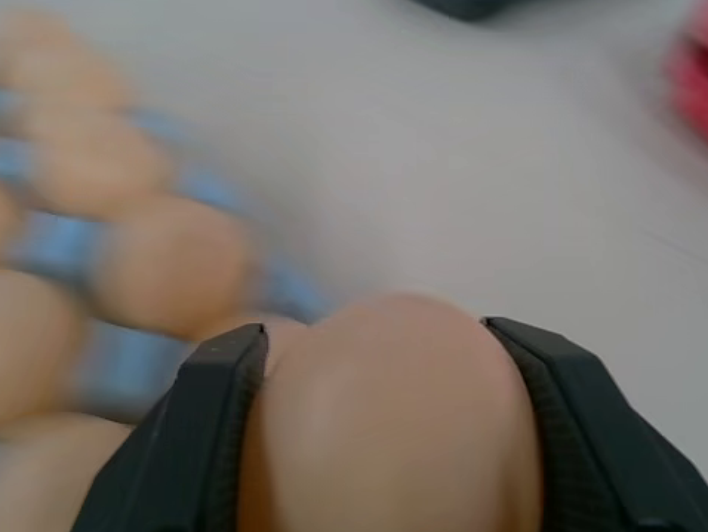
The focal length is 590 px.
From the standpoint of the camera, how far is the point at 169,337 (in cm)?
14.4

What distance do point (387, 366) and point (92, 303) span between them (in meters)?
0.106

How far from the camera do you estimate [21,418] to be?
0.415 ft

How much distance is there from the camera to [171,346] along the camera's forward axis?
14.2 cm

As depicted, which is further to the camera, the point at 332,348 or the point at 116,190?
the point at 116,190

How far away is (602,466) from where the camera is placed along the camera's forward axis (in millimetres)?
60

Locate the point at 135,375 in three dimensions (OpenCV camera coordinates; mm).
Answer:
(-52, 26, 137)

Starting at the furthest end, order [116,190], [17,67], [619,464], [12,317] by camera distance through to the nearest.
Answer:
1. [17,67]
2. [116,190]
3. [12,317]
4. [619,464]

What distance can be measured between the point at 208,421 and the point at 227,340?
2.3cm

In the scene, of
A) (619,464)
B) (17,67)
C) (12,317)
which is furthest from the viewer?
(17,67)

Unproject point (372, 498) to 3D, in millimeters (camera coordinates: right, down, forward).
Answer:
(2, 26, 65)

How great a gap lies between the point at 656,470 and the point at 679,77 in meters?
0.285

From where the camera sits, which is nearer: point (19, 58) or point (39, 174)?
point (39, 174)

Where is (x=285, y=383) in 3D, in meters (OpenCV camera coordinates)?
(-0.009, 0.015, 0.075)

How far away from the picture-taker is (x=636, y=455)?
61mm

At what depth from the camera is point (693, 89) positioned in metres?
0.280

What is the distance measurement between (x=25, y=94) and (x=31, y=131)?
0.032 m

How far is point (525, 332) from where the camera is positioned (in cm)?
8.8

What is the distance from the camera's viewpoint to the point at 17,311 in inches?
5.43

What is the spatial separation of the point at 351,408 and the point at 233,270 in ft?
0.298

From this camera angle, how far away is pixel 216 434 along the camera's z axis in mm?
64

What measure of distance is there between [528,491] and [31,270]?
0.475ft

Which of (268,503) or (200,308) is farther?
(200,308)
